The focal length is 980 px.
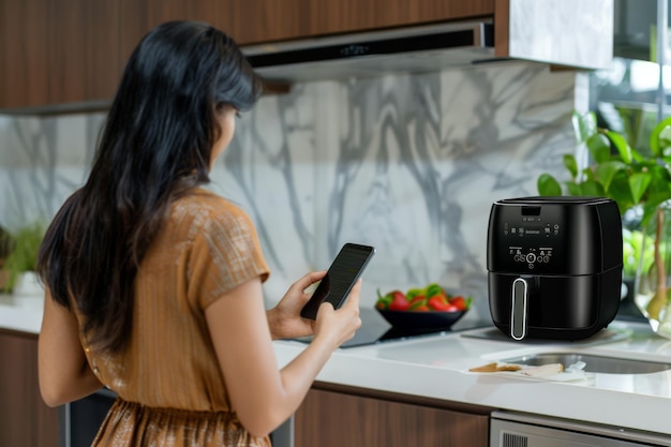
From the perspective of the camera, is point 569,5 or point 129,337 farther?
point 569,5

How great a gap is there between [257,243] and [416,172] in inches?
59.1

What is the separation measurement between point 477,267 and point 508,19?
768 mm

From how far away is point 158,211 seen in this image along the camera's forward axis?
119cm

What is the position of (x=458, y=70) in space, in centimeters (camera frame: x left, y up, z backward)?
(-32, 40, -257)

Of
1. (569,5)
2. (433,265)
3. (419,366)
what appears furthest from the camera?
(433,265)

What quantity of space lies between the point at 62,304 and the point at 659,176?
52.4 inches

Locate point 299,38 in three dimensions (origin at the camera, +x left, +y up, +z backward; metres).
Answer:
(0.09, 0.45, -2.38)

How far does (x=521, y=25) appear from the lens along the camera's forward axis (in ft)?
6.63

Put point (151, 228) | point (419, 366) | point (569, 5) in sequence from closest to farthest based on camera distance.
point (151, 228) → point (419, 366) → point (569, 5)

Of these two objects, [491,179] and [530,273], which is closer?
[530,273]

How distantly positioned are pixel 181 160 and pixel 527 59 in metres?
1.06

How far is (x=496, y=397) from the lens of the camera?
67.6 inches

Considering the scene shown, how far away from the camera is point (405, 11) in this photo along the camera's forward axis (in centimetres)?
216

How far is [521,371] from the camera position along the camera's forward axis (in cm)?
174

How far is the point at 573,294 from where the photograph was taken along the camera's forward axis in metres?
1.88

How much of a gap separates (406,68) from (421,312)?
2.16ft

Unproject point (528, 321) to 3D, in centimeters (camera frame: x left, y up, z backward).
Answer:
(-38, -19, -194)

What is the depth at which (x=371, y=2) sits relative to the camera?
87.3 inches

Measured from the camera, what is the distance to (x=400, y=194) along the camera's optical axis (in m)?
2.71

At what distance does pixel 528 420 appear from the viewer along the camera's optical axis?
1.68m

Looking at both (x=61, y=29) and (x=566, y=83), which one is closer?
(x=566, y=83)

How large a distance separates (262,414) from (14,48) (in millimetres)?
2348
